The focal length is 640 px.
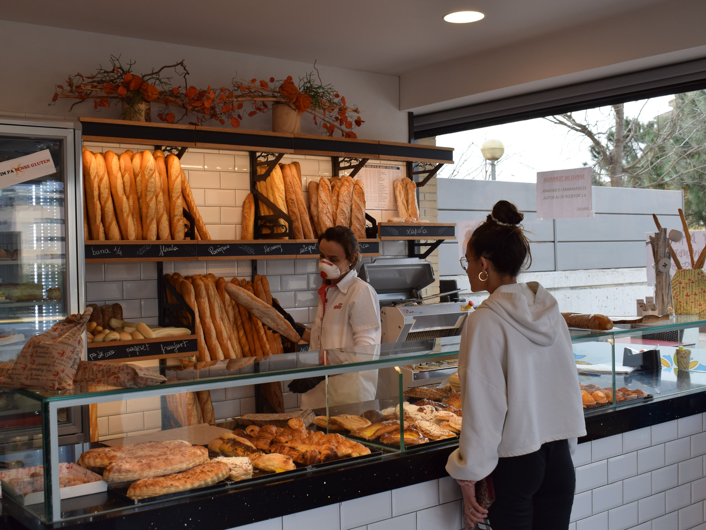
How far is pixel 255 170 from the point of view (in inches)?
166

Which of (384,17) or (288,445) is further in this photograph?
(384,17)

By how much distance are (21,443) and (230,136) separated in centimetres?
251

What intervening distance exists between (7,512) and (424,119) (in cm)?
428

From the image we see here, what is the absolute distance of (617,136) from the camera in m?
4.67

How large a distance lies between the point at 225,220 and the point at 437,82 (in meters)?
1.90

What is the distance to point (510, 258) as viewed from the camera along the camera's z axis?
1.80m

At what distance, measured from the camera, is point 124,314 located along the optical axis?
149 inches

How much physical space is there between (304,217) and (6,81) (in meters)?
1.86

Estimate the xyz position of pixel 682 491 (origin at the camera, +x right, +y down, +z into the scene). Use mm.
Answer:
(1373, 942, 2683)

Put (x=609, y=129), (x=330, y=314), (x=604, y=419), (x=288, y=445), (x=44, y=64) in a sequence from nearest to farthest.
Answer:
(x=288, y=445) → (x=604, y=419) → (x=330, y=314) → (x=44, y=64) → (x=609, y=129)

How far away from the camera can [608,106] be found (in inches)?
172

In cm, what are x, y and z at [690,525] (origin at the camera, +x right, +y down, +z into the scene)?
(144, 111, 275)

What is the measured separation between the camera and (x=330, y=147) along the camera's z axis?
426 cm

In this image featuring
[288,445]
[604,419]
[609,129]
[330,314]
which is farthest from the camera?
[609,129]

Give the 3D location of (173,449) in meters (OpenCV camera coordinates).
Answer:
(-0.46, 0.47, 1.65)

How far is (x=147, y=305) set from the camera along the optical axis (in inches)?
152

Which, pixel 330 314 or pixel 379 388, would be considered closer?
pixel 379 388

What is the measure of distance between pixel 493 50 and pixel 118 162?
257 cm

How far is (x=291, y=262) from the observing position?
4411mm

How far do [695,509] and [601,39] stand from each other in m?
2.64

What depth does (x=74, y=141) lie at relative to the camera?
3.23m
